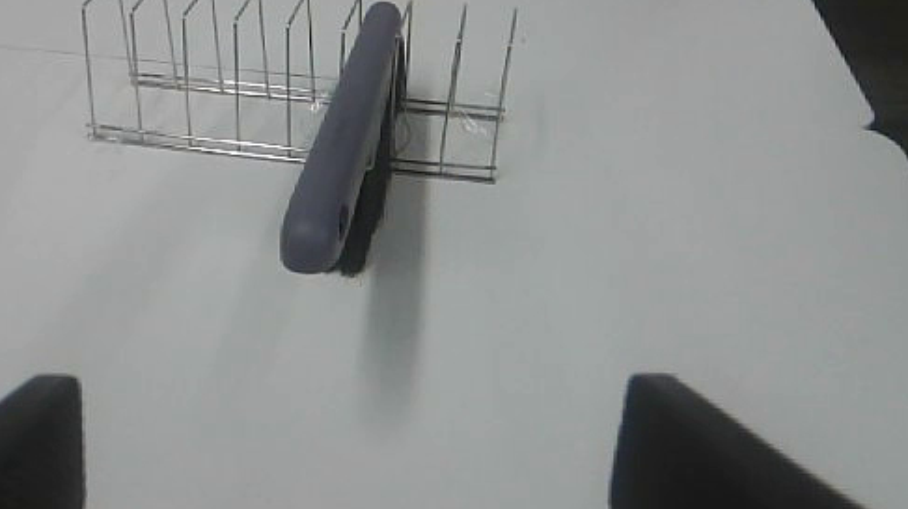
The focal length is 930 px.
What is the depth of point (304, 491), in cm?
45.6
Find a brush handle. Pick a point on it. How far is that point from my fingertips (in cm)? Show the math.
Where the fingertips would meet: pixel (352, 439), depth ≈ 12.0 cm
Brush handle: pixel (319, 215), depth ≈ 41.2 cm
Ahead = object depth - fingertip depth = 41.2 - 12.0 = 29.2 cm
Right of the fingertips ≈ -1.4 cm
Down from the fingertips ≈ -2.3 cm
Total distance = sqrt(ahead^2 + right^2 + down^2) = sqrt(29.2^2 + (-1.4)^2 + (-2.3)^2) = 29.3 cm
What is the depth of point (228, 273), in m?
0.575
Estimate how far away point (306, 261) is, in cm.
40.2
